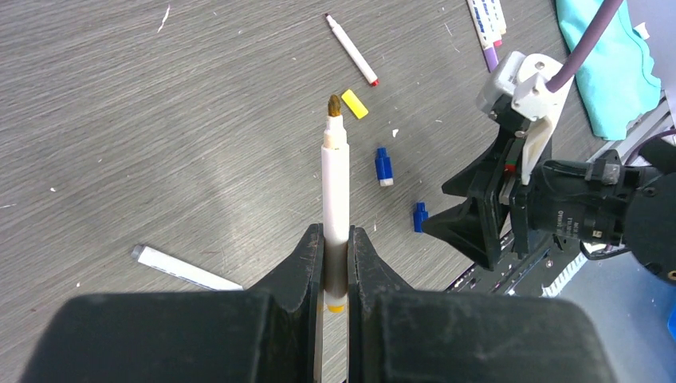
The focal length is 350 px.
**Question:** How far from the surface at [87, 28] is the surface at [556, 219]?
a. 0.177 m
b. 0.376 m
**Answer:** b

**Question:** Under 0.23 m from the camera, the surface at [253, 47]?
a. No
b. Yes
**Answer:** a

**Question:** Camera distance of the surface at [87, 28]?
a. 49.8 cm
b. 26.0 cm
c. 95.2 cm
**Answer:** b

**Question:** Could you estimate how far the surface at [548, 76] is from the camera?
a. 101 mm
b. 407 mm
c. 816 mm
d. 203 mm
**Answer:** d

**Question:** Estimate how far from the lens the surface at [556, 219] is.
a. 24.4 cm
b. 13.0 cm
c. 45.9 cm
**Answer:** a

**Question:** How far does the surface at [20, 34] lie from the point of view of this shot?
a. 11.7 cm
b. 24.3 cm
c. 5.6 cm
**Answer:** b

